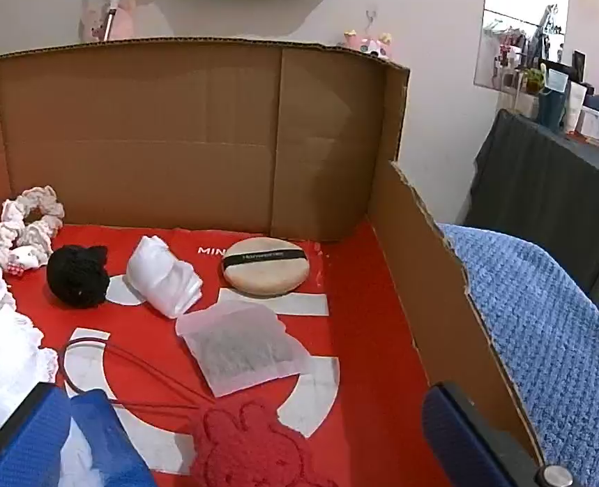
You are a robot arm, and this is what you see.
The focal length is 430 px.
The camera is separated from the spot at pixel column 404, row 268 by 0.22 metres.
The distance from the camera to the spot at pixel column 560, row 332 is 0.25 metres.
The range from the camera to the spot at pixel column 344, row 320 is 0.24 metres.
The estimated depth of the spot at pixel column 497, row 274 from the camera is 0.32 metres.
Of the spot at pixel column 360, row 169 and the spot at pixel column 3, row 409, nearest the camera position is the spot at pixel column 3, row 409.
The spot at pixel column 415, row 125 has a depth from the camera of 1.21 metres.
